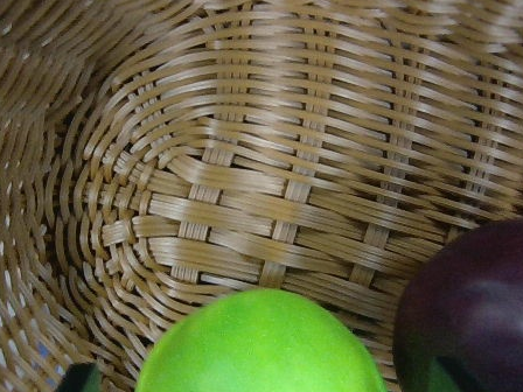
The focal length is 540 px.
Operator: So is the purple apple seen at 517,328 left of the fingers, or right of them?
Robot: Right.
